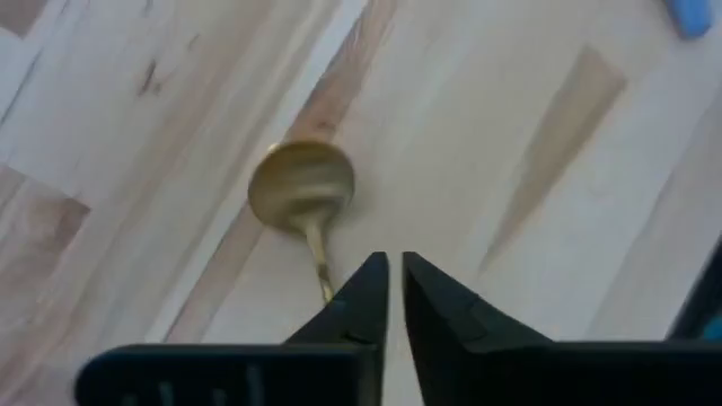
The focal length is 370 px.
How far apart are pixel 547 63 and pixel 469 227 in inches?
3.22

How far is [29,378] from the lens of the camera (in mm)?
129

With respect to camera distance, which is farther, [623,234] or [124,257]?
[623,234]

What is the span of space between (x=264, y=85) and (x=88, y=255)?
8.8cm

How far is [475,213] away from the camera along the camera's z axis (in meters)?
0.163

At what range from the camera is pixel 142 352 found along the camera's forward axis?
3.4cm

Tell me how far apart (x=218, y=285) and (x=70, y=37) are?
99mm

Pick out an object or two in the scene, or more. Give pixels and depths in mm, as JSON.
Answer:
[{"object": "gold spoon", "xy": [301, 188], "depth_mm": 136}]

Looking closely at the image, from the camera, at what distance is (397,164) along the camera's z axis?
0.499 ft

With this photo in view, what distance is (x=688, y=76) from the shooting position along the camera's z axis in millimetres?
182

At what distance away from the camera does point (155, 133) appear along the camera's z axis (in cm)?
13.0

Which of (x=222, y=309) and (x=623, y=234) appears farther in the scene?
(x=623, y=234)

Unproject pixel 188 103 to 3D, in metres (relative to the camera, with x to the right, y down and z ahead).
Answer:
(-0.063, -0.037, 0.131)

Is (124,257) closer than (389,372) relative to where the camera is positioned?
Yes

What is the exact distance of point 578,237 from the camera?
0.177 metres

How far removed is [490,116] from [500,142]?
12 millimetres

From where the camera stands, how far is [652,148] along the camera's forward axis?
0.182 metres

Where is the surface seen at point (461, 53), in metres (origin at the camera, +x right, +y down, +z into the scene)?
(0.042, -0.064, 0.154)
